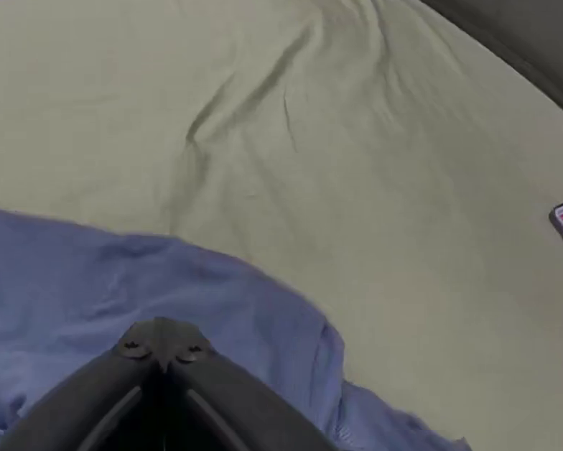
**Question:** For pixel (109, 115) and pixel (58, 294), whose distance to the camera is larger?
**Answer:** Pixel (109, 115)

**Question:** Pixel (520, 241) or pixel (199, 45), which one's closer?
**Answer:** Pixel (520, 241)

**Question:** How much further from the lens than pixel (296, 346) is pixel (26, 81)? Roughly is fine.
**Answer:** 25 cm

**Question:** Roughly how far is pixel (220, 19) from pixel (520, 241) in the actual scene? Roughly is fine.
**Answer:** 60 cm

**Question:** Pixel (220, 19) is how far from the camera? Roughly is fine.
**Answer:** 67 cm

